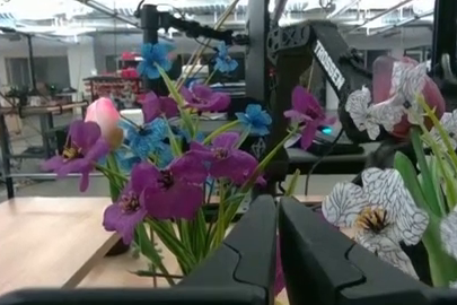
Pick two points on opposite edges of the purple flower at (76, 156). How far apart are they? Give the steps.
Actual size ≈ 3.2 cm
Edge pixels: (65, 175), (96, 123)
Size in pixels = √((96 − 65)² + (175 − 123)²) = 61 px
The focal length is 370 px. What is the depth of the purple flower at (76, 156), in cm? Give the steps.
Depth = focal length × actual size ÷ size in pixels = 370 × 3.2 ÷ 61 = 19.4 cm
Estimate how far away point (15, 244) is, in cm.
35.8
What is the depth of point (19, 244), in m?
0.36
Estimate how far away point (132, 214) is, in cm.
17.6
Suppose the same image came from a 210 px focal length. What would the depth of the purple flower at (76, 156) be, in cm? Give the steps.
Depth = focal length × actual size ÷ size in pixels = 210 × 3.2 ÷ 61 = 11.0 cm
